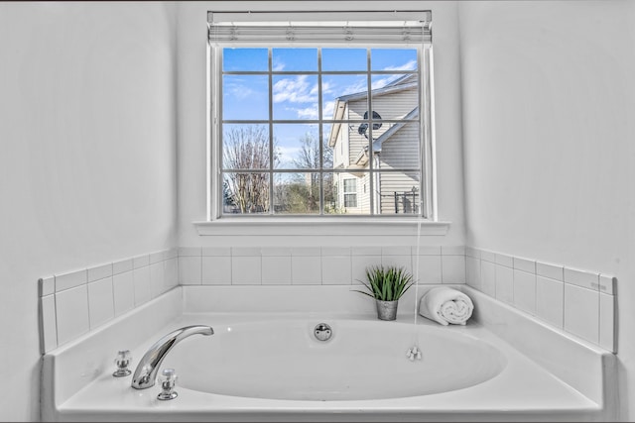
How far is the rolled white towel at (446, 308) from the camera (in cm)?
185.1
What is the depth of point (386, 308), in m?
1.939
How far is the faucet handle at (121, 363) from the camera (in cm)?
128.1
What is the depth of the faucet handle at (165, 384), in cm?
112.2
